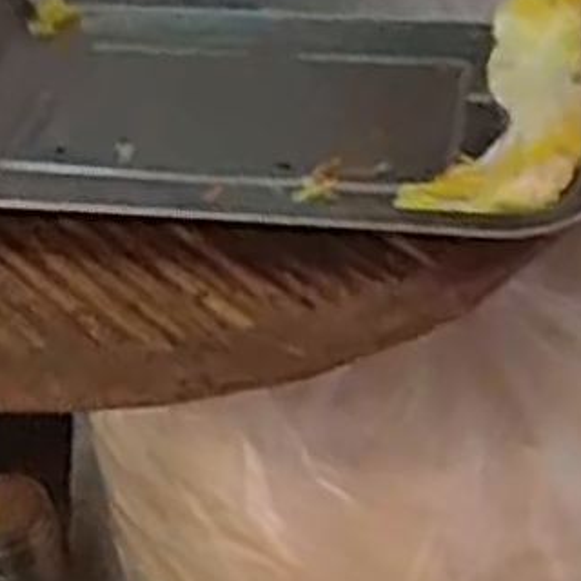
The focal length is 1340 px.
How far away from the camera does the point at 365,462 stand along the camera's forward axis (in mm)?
554

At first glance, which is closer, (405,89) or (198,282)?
(198,282)

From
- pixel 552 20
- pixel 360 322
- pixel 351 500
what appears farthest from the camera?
pixel 351 500

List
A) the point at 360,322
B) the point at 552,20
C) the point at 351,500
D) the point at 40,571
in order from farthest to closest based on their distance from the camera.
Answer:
the point at 40,571 > the point at 351,500 > the point at 552,20 > the point at 360,322

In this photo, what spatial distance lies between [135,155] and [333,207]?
0.082 metres

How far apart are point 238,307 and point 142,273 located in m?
0.037

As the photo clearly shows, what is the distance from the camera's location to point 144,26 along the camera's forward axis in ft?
1.804

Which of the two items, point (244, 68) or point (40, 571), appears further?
point (40, 571)

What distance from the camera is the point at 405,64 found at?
52.1cm

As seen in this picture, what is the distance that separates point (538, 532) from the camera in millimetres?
555

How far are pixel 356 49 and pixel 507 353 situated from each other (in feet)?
0.506

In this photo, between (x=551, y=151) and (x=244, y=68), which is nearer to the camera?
(x=551, y=151)

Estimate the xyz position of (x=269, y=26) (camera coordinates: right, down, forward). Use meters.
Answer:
(-0.008, -0.105, 0.545)

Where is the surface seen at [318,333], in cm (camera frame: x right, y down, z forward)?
(0.8, 1.3, 40.0)

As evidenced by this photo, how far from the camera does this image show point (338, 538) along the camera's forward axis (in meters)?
0.563

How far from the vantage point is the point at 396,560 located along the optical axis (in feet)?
1.826

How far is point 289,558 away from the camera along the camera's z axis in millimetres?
587

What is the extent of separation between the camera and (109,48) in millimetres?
544

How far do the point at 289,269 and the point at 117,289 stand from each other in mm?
55

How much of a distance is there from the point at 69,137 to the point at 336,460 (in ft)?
0.552

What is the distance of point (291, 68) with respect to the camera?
20.96 inches

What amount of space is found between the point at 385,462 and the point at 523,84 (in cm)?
16.9

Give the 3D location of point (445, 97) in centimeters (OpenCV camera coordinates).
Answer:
(5.9, -7.3, 51.2)
